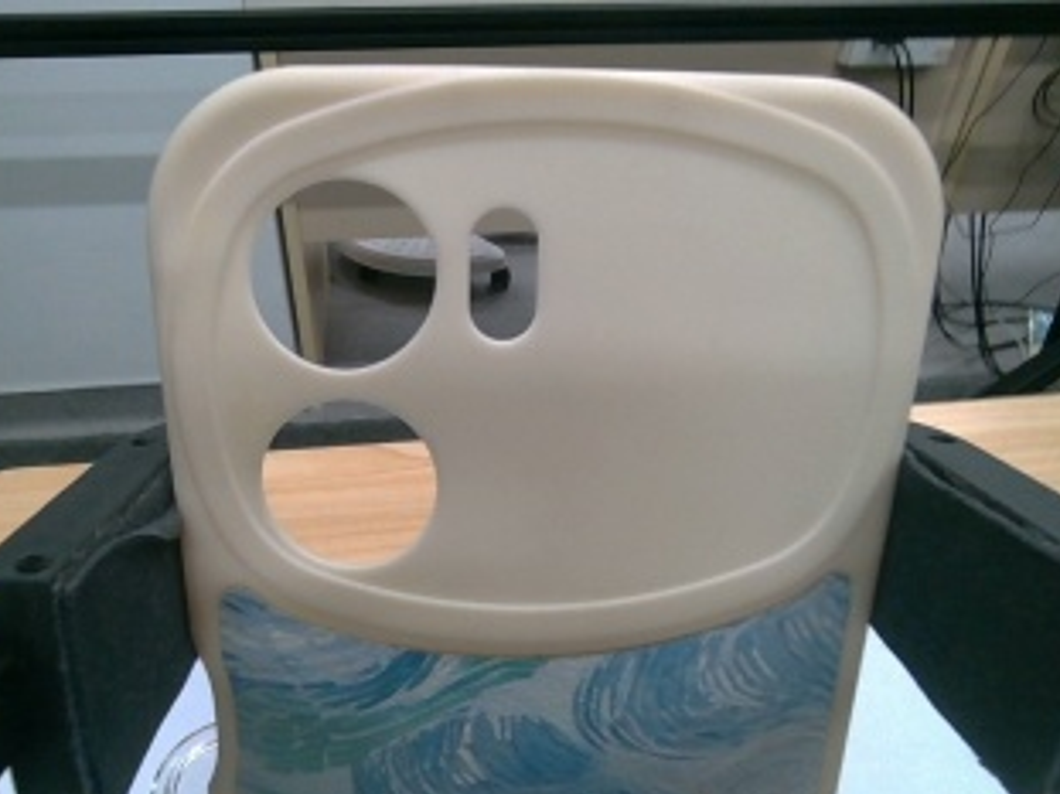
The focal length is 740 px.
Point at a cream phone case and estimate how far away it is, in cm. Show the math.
Position in the image: (550, 444)
Endpoints: (172, 441), (901, 441)
Span in the image = 901 - 172 = 729 px
Real span ~ 7.7 cm
Distance from the camera = focal length * real span / span in the image = 740 * 7.7 / 729 = 7.8 cm
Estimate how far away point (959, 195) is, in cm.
138.5
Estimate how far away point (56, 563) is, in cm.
6.5
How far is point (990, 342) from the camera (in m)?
1.593
